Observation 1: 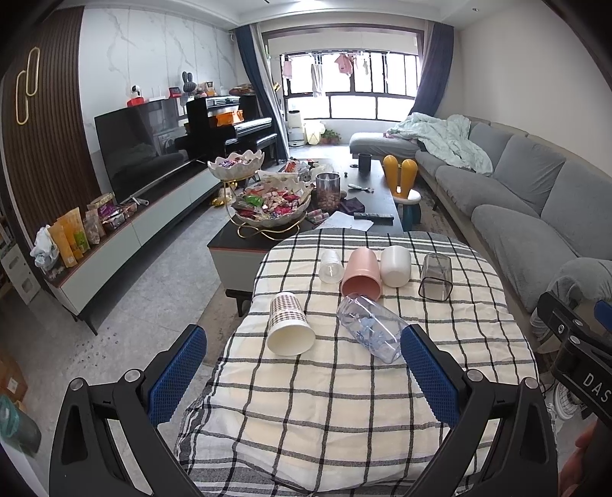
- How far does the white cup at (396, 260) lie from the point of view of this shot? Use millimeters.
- Depth: 436 mm.
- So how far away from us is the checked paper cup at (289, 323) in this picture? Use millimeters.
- It's about 323 mm away.
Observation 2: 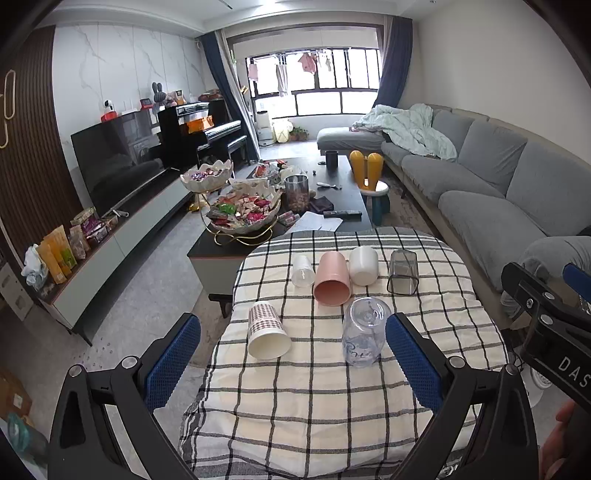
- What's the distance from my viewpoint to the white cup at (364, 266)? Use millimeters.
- 450 mm.
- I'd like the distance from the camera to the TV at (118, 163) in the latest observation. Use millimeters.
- Around 1373 mm.
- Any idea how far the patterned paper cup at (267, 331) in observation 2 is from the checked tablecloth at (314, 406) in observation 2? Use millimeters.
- Best guess: 145 mm.
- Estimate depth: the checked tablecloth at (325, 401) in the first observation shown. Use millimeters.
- About 289 mm from the camera.
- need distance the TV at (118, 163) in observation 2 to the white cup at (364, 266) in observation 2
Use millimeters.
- About 2000 mm.
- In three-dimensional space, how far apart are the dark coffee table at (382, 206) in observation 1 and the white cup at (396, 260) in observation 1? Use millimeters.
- It comes to 587 mm.
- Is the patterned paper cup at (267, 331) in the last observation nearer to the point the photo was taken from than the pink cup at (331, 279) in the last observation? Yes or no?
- Yes.
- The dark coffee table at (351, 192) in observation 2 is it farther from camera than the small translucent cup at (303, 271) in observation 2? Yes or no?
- Yes.
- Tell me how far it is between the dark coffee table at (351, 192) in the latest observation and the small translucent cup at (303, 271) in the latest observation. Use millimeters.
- It comes to 742 mm.
